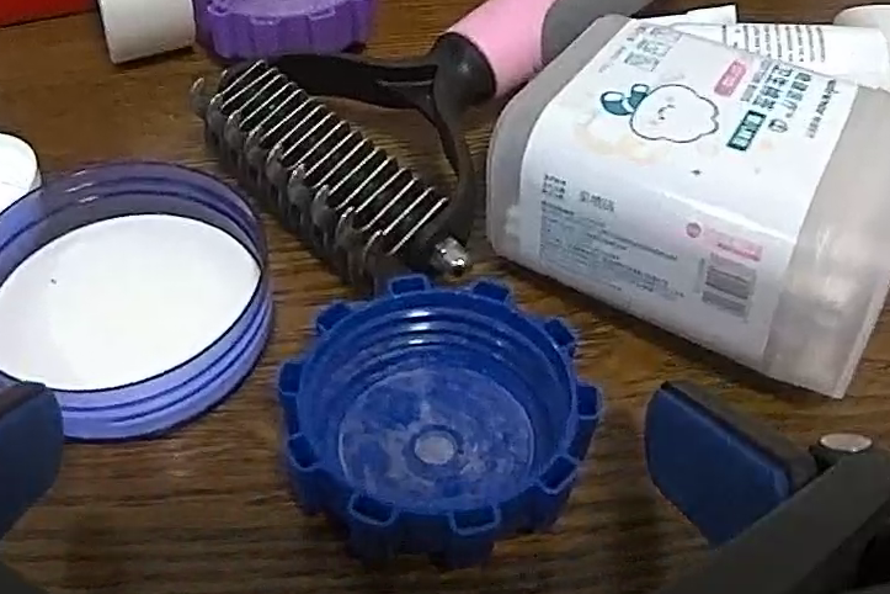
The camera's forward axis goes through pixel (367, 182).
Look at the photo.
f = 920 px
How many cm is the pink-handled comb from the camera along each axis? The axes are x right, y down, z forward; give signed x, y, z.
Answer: (1.6, -1.3, 21.6)
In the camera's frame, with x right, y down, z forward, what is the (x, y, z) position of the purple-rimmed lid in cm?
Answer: (-5.2, 2.9, 19.1)
